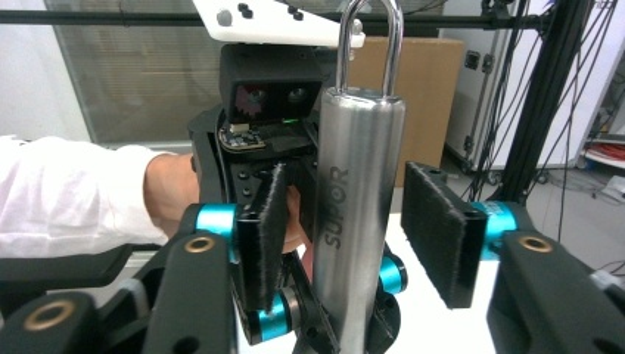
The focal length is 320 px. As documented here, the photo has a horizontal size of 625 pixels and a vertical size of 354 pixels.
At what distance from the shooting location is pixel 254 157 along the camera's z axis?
156 millimetres

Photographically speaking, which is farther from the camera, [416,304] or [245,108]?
[416,304]

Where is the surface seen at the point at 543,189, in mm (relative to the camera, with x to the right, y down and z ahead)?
(1527, 87, 2106)

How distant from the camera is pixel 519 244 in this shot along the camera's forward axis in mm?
62

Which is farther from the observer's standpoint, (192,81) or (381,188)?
(192,81)

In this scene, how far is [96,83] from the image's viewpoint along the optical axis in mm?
2324

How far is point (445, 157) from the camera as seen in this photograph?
2.460 metres

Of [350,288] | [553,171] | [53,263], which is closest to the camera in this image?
[350,288]

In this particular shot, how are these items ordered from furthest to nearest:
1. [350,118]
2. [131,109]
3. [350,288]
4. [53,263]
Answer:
[131,109] → [53,263] → [350,288] → [350,118]

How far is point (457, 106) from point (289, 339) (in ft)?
7.254

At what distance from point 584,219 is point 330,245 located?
7.547 ft

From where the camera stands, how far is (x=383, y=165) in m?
0.082

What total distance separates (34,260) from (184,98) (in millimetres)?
2217

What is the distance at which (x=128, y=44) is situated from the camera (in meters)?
2.242

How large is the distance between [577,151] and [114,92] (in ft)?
10.757

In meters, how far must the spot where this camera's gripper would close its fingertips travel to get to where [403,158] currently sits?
1.979

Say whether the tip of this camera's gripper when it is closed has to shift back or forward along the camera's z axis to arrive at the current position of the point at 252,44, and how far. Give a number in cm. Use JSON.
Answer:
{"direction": "forward", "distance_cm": 3.2}

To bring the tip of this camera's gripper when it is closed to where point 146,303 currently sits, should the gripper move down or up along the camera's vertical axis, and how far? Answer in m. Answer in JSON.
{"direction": "down", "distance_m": 0.019}

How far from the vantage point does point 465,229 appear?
66 mm

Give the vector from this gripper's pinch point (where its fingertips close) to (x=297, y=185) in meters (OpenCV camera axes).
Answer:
(-0.017, -0.002, 0.059)

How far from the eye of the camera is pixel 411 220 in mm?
94

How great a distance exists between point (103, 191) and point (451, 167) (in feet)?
7.841

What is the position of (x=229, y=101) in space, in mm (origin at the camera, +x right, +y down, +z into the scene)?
(-38, -35, 147)

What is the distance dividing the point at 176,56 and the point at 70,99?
797 millimetres

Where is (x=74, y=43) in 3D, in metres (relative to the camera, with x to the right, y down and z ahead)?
(-1.643, -0.918, 2.193)

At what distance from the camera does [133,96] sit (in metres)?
2.401

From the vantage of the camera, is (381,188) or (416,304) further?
(416,304)
